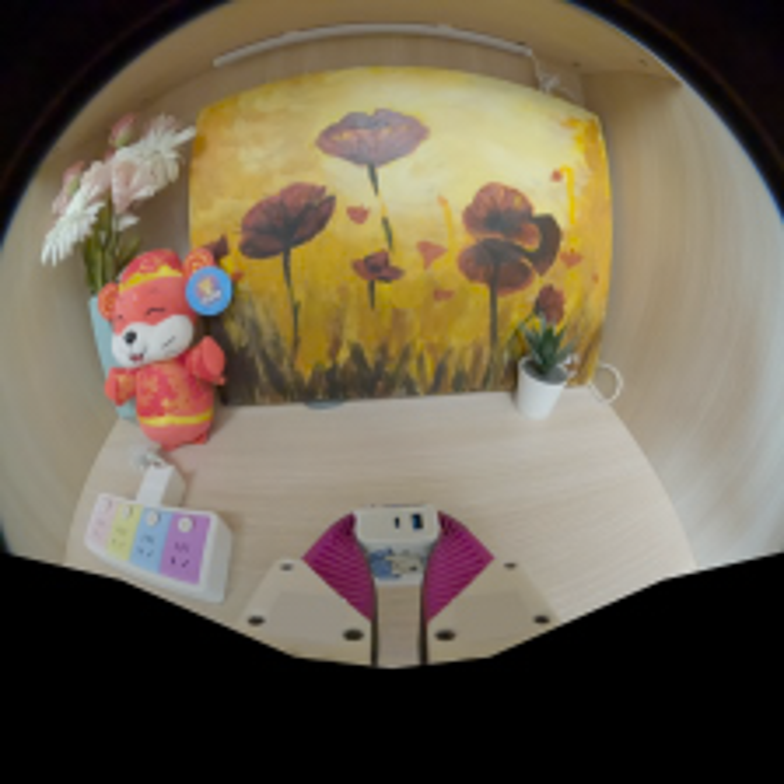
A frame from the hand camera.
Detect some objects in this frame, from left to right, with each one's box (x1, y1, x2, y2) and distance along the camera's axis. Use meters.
red plush toy: [98, 248, 224, 448]; 0.258 m
yellow flower painting: [189, 66, 612, 406]; 0.269 m
pink flower: [346, 206, 371, 224]; 0.261 m
pink flower: [416, 242, 448, 270]; 0.281 m
potted green plant: [514, 287, 574, 420]; 0.312 m
pink flower: [560, 248, 584, 270]; 0.284 m

